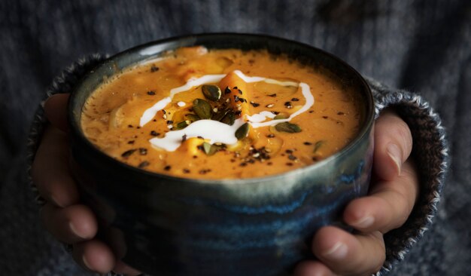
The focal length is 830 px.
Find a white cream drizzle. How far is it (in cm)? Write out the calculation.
Position in the image: (217, 126)
Edges: (141, 126), (311, 96)
Size in pixels = sqrt((311 - 141)**2 + (126 - 96)**2) = 173 px
Actual size ~ 8.0 cm
Depth = focal length * actual size / size in pixels = 830 * 8.0 / 173 = 38.4 cm
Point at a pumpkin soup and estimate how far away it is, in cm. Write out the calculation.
Position in the image: (221, 115)
Edges: (81, 117), (359, 112)
Size in pixels = sqrt((359 - 81)**2 + (117 - 112)**2) = 278 px
Actual size ~ 13.5 cm
Depth = focal length * actual size / size in pixels = 830 * 13.5 / 278 = 40.3 cm
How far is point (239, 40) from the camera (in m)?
0.453
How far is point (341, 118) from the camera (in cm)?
39.7
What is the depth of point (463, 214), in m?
0.573
